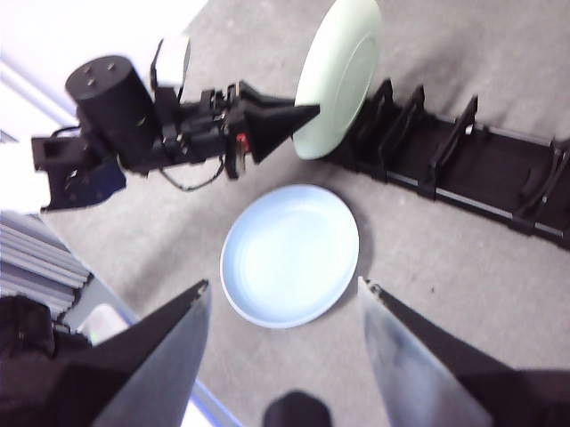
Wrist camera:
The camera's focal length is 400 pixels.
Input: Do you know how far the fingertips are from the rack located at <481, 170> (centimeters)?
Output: The rack is 44.4 cm away.
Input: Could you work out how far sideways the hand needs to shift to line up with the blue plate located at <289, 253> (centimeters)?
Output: 0.3 cm left, approximately.
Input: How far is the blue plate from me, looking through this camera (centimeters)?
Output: Somewhere near 55.3 cm.
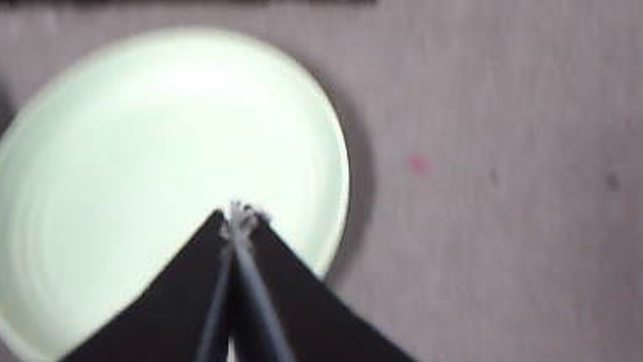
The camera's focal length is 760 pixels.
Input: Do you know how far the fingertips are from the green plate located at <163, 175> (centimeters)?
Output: The green plate located at <163, 175> is 30.3 cm away.
